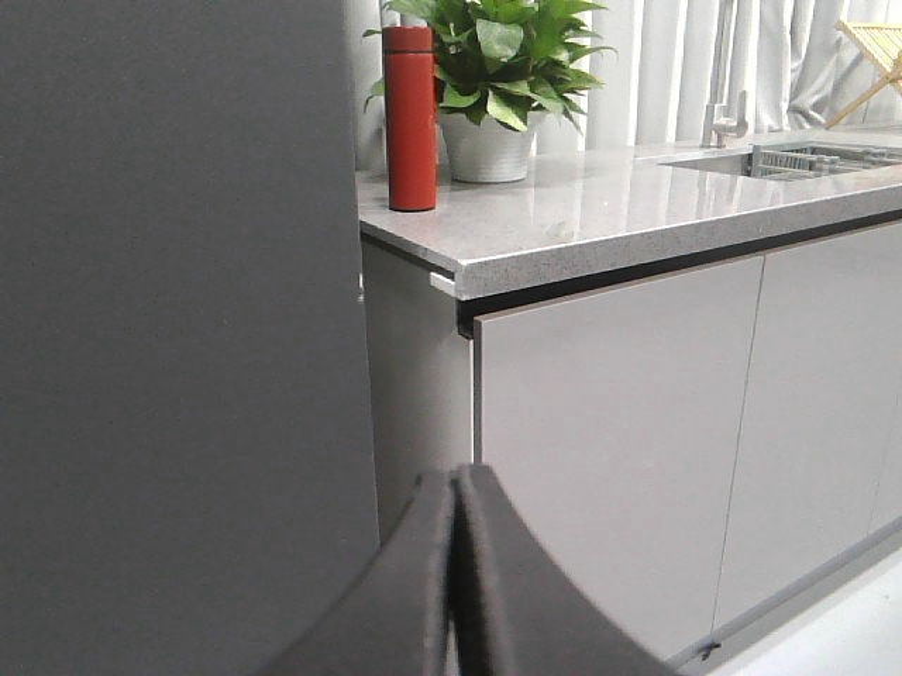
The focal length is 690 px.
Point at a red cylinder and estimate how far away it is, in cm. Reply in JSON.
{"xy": [405, 42], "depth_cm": 88.8}
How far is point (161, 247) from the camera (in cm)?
47.7
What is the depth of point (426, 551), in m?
0.085
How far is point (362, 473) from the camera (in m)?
0.622
